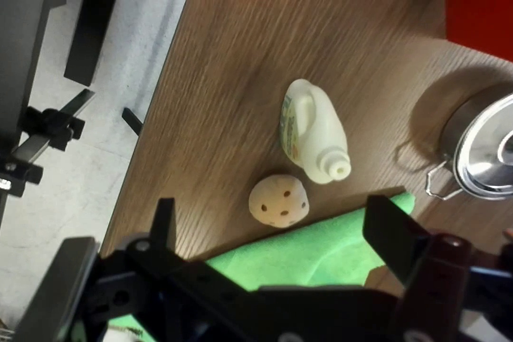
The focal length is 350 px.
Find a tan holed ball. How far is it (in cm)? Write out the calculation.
Location: (279, 205)
Edge pixels: (249, 201), (308, 201)
Span in the image = 308 - 249 = 59 px
True span ≈ 5.2 cm
Distance from the camera = focal length * true span / span in the image = 350 * 5.2 / 59 = 30.8 cm
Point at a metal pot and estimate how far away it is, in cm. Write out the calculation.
Location: (477, 144)
Edge pixels: (471, 97), (471, 194)
Span in the image = 194 - 97 = 97 px
True span ≈ 8.2 cm
Distance from the camera = focal length * true span / span in the image = 350 * 8.2 / 97 = 29.6 cm
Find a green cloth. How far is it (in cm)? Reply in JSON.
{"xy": [321, 254], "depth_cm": 33.2}
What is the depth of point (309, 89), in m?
0.264
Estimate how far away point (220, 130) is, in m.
0.298
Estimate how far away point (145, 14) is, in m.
0.896
